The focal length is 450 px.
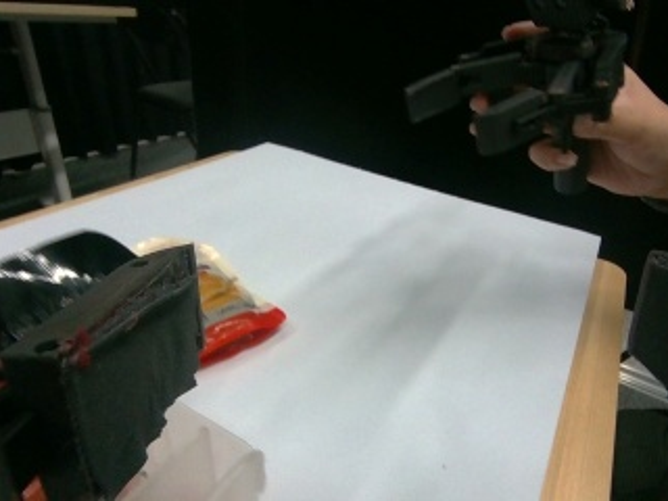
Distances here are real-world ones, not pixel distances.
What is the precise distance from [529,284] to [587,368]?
94mm

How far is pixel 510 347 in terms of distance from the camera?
1.116ft

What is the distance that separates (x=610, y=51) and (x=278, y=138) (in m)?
1.406

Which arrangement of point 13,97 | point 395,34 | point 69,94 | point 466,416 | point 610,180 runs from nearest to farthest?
point 466,416, point 610,180, point 395,34, point 13,97, point 69,94

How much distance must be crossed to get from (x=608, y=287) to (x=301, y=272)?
0.323 m

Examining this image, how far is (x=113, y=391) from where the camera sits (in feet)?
0.221

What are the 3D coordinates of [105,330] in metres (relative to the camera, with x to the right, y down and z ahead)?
(-0.032, 0.011, 0.066)

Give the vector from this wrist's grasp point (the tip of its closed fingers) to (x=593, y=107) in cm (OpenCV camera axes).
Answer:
(11.8, -8.4, 11.7)

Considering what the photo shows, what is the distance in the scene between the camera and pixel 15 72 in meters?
1.830

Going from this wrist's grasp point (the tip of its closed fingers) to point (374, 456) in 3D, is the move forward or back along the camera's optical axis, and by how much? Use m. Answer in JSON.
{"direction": "forward", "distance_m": 0.143}

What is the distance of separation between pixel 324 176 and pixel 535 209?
75.8 cm

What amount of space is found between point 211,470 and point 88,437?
163 millimetres

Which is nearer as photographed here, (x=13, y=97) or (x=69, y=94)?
(x=13, y=97)

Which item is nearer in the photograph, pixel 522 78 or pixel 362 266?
pixel 522 78

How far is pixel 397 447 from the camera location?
26.1 cm

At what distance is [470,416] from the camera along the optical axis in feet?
0.922

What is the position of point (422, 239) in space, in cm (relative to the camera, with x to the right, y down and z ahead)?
(9.6, -1.2, 48.5)

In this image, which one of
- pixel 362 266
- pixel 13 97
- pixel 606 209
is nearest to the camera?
pixel 362 266

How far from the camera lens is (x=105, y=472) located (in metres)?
0.065

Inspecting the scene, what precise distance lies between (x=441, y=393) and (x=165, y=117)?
270.9 cm

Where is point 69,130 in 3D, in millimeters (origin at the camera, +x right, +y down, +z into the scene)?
(-1239, -567, 2245)

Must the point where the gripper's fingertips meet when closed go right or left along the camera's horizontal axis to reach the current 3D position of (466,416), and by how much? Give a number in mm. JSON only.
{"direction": "right", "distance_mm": 65}

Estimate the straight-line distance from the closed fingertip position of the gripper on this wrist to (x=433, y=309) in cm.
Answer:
27.7

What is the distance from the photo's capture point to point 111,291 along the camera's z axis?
2.99 inches

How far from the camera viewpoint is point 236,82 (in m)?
1.574

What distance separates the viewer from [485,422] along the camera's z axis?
27.7 cm

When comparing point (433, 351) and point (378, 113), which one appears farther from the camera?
point (378, 113)
